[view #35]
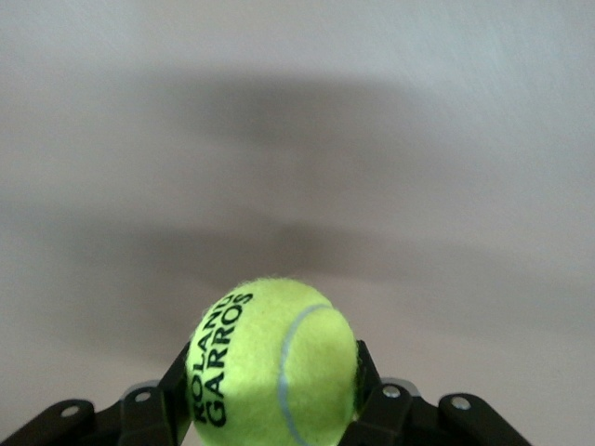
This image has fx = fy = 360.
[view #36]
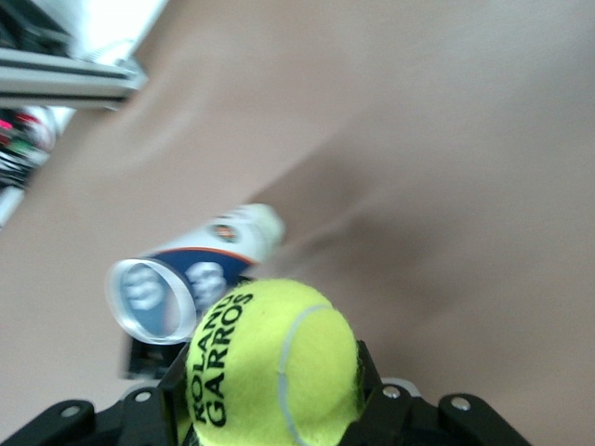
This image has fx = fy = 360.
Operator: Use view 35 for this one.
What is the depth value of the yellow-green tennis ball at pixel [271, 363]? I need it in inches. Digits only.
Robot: 4.4
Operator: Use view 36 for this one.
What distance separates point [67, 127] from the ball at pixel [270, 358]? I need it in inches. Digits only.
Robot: 21.9
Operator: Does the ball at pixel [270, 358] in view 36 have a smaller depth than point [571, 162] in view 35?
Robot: yes
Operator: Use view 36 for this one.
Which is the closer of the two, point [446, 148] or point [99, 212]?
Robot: point [446, 148]
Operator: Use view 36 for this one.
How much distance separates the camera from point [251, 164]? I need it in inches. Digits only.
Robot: 17.7
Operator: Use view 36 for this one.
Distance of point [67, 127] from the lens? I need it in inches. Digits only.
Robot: 20.5
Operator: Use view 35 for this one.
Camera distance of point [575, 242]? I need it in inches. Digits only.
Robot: 8.3
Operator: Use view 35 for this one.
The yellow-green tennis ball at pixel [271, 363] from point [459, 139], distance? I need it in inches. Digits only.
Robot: 6.3
